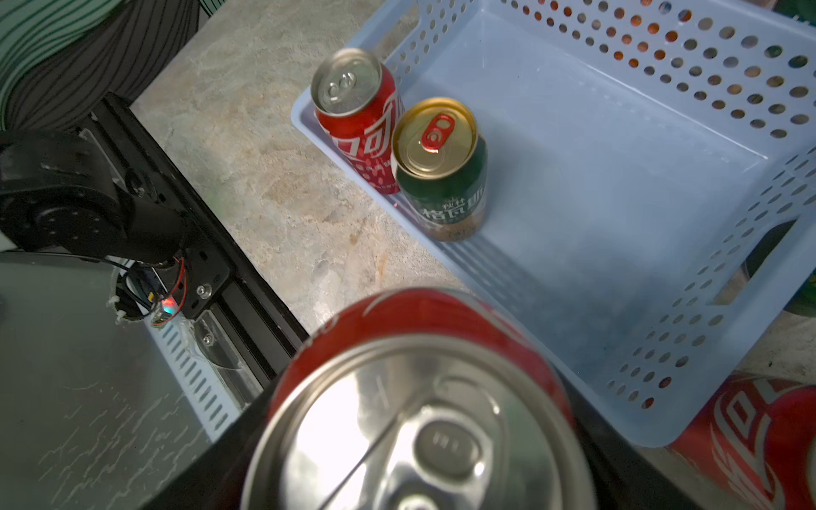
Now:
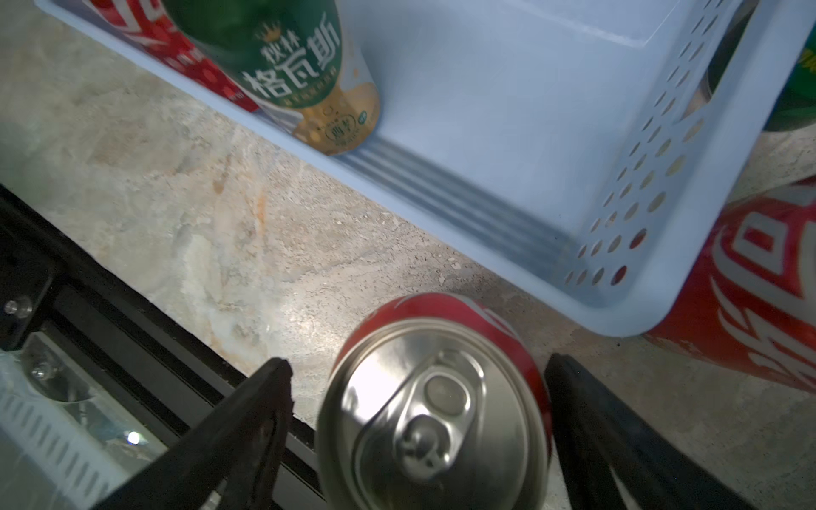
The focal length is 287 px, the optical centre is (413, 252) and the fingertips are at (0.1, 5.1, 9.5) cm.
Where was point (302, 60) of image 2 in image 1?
[460, 207]
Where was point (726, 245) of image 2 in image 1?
[722, 406]
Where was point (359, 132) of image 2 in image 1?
[469, 233]
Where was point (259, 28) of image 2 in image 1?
[448, 198]
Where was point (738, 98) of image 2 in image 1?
[752, 307]
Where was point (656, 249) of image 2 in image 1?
[675, 394]
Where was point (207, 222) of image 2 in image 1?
[341, 263]
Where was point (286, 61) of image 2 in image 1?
[452, 208]
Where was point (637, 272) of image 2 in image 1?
[660, 406]
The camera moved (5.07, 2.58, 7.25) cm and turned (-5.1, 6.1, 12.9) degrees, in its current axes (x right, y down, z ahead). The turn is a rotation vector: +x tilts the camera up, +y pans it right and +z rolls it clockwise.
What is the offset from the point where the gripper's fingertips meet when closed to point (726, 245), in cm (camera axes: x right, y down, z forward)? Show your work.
In image 1: (722, 406)
Lens distortion: small, but non-square pixels can throw off triangulation
Depth by eye ≈ 9.4 cm
Right of the camera = (x − centre x) × depth / focal length = (726 − 413) × 9.4 / 287 = 10.3 cm
Down from the camera = (y − centre y) × depth / focal length = (245 − 252) × 9.4 / 287 = -0.2 cm
Offset = (right, down, depth) − fingertips = (10.3, -0.2, 9.4) − (0.1, 5.1, 9.5) = (10.2, -5.3, -0.1) cm
If I closed now, would that point be between the fingertips? no
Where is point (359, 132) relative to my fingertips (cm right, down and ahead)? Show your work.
In image 1: (469, 233)
Lens distortion: small
Without the rotation = (469, 233) rotated by (5.1, -6.1, -12.9) degrees = (430, 199)
Shift in x = 430 − 359 = 71 px
Pixels from centre = 430 − 413 = 17 px
Depth = (focal length × move right − pixels from centre × move ahead) / shift = (287 × 5.07 − 17 × 7.25) / 71 = (1455.09 − 123.25) / 71 = 1331.84 / 71 = 18.8 cm
Right of the camera ≈ -3.5 cm
Down from the camera ≈ -7.4 cm
Offset = (right, down, depth) − fingertips = (-3.5, -7.4, 18.8) − (0.1, 5.1, 9.5) = (-3.6, -12.5, 9.3) cm
If I closed now, would that point be between the fingertips? no
